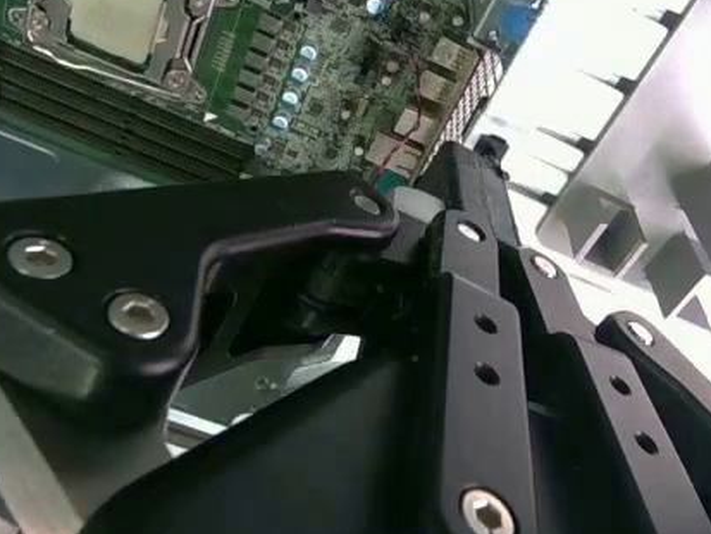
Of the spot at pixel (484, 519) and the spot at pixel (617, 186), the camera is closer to the spot at pixel (484, 519).
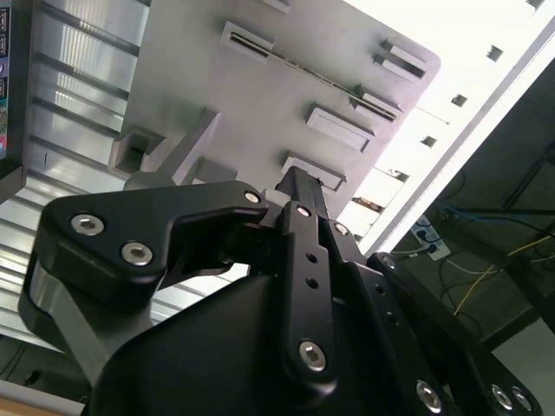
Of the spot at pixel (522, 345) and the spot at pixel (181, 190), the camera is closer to the spot at pixel (181, 190).
